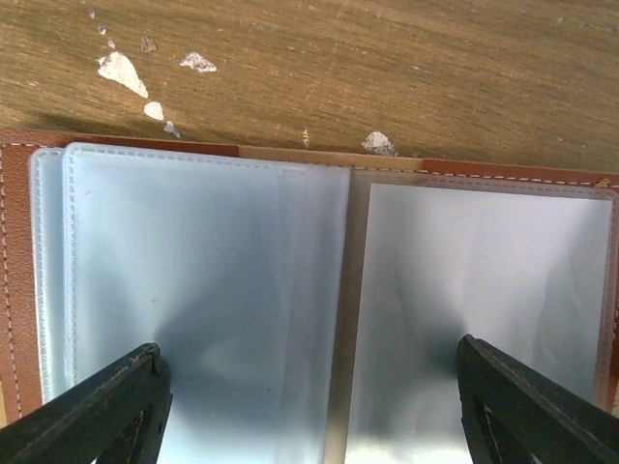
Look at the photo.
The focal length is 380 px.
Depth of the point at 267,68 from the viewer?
9.3 cm.

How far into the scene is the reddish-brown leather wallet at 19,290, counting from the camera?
9.3 cm.

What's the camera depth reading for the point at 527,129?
9.6 cm.

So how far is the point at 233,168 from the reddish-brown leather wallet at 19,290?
6.2 cm.

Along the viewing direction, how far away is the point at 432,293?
9.4 cm.

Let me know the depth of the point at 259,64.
9.3 cm.

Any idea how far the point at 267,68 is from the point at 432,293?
6.9 cm.

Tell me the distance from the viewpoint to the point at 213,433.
9.6 cm.

